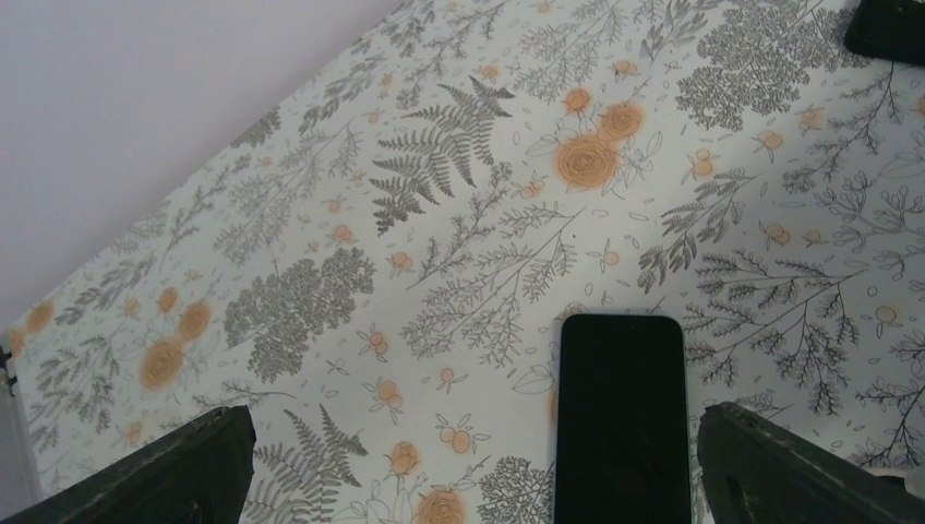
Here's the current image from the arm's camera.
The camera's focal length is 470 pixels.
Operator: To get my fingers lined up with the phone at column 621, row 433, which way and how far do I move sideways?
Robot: That's 0.084 m right.
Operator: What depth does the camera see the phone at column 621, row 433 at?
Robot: Maybe 0.263 m.
